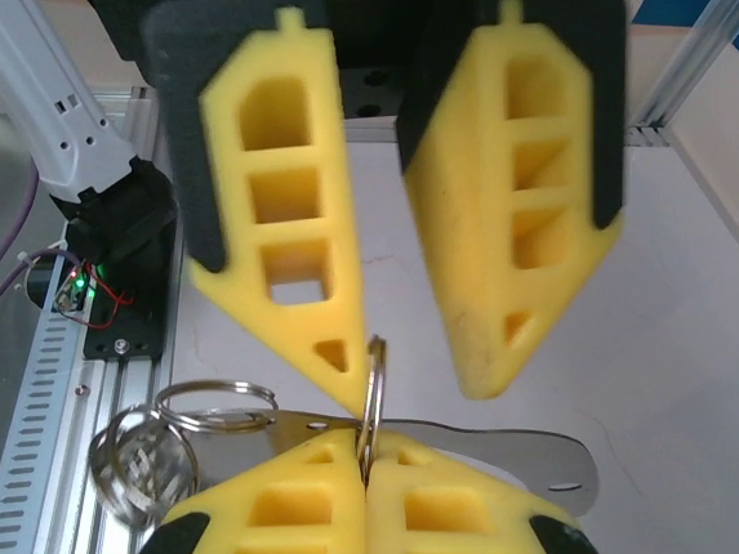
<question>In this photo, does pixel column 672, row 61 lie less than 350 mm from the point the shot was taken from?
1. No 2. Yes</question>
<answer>1</answer>
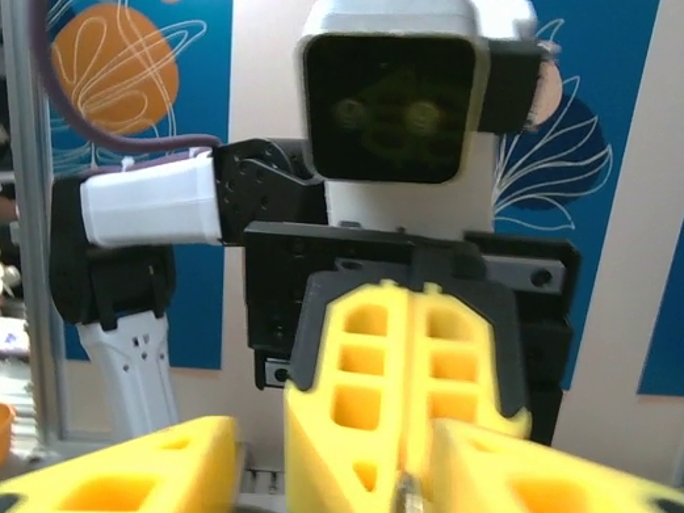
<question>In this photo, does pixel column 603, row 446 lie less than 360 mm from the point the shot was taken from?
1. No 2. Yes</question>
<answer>1</answer>
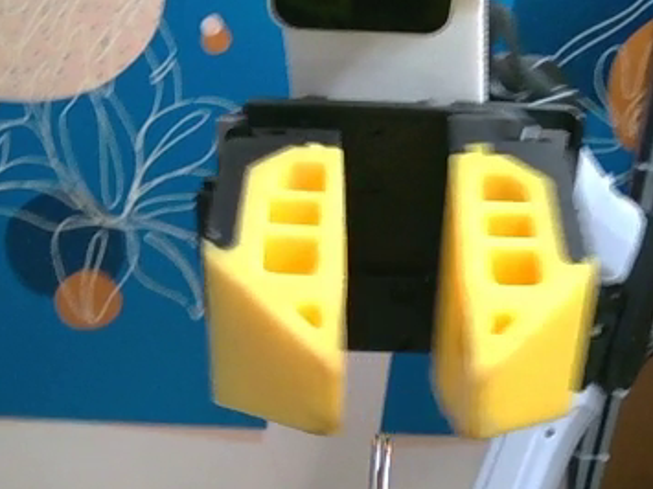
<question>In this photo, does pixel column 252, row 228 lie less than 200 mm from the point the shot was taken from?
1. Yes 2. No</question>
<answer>1</answer>
